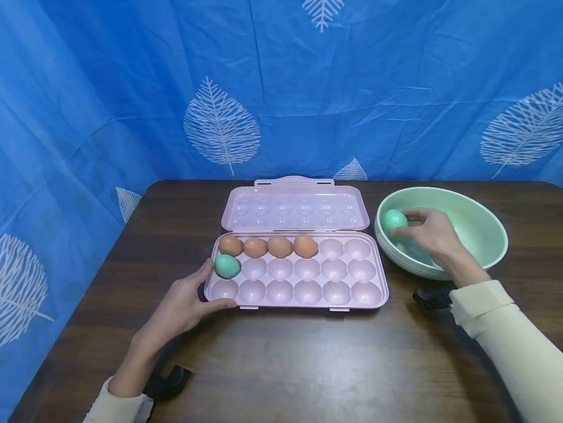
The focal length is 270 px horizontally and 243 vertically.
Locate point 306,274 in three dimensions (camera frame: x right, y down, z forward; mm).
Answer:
(44, 125, 495)

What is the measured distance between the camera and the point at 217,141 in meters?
0.605

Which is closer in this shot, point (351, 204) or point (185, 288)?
point (185, 288)

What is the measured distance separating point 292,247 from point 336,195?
7.99 inches

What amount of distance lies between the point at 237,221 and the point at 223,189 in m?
0.156

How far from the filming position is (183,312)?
38.2 centimetres

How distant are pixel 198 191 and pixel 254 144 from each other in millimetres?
208

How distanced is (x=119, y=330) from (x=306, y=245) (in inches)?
14.16

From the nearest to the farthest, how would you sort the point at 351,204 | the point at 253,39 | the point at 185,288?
the point at 185,288, the point at 253,39, the point at 351,204

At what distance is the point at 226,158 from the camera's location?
0.651 metres

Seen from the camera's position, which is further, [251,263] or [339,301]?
[251,263]

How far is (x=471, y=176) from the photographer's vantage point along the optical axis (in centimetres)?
67.0

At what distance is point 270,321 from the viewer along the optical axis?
1.514ft

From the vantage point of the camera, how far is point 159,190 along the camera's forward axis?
2.335 feet

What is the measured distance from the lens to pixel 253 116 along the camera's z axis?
1.829ft

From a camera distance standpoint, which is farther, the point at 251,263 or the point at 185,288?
the point at 251,263

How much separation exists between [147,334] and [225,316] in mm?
137

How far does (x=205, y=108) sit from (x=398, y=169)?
462mm

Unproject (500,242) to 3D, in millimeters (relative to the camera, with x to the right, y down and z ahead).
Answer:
(361, 57, 468)

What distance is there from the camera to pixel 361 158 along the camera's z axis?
2.124 feet

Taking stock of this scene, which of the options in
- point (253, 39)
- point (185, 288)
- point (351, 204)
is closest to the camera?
point (185, 288)

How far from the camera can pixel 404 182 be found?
2.317 ft

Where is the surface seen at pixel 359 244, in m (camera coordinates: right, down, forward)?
(0.149, 0.071, 0.533)
